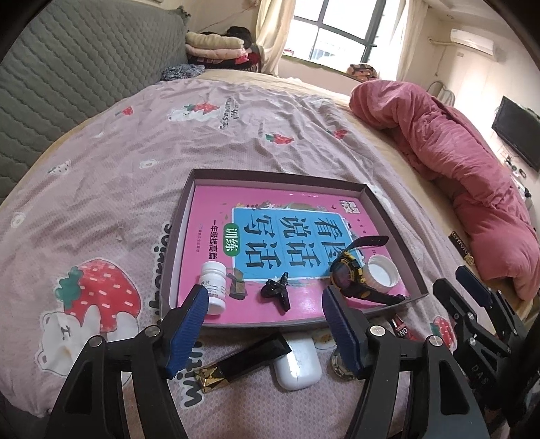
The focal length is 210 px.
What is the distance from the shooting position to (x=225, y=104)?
60.2 cm

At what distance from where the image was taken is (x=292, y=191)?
34.5 cm

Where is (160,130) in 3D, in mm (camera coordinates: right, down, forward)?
(-259, -215, 426)

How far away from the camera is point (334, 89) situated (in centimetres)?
246.8

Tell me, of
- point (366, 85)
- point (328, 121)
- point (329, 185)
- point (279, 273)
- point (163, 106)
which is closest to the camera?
point (279, 273)

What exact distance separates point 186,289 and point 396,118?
3.117 ft

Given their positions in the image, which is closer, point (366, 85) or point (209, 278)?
point (209, 278)

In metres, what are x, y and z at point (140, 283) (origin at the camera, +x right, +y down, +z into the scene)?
(-0.138, 0.065, 0.187)

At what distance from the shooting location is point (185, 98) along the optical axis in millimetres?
608

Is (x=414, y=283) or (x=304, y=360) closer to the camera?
(x=304, y=360)

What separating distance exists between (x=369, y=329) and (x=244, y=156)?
1.274 feet

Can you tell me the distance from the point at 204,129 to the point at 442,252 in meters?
0.597

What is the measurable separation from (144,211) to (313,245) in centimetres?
23.1

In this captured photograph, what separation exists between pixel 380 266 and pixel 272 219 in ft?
0.533

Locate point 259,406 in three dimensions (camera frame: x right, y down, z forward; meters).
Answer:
(-0.008, 0.164, 0.133)

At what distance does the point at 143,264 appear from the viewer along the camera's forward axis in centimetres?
20.4

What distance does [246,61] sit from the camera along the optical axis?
1475 millimetres

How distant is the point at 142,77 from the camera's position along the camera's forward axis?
2.458 ft

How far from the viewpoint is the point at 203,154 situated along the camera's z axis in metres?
0.390

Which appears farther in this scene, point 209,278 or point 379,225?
point 379,225

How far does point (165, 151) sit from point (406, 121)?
33.95 inches

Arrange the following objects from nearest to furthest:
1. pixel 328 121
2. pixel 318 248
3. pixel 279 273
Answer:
pixel 279 273 → pixel 318 248 → pixel 328 121

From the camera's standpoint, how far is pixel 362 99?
0.877 meters
